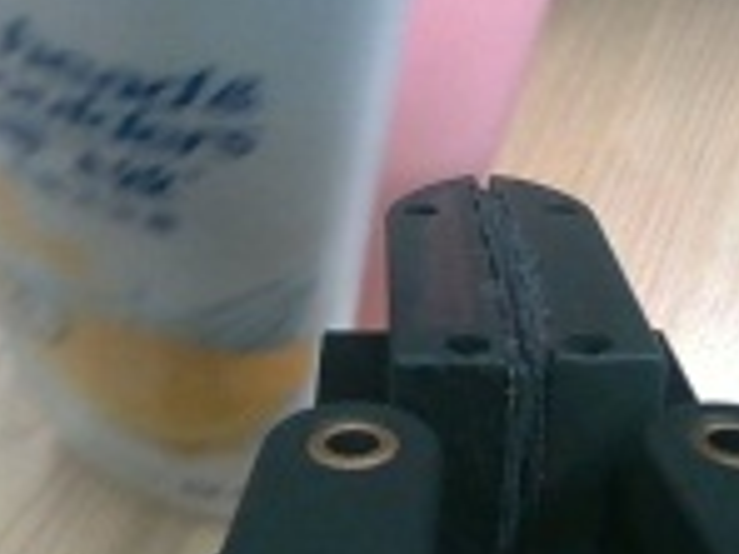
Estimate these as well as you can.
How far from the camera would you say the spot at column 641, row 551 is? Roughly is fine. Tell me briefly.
Its depth is about 3 inches.

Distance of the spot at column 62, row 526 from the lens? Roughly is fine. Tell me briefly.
Roughly 7 inches.

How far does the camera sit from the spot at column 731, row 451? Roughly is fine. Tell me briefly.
Around 3 inches.

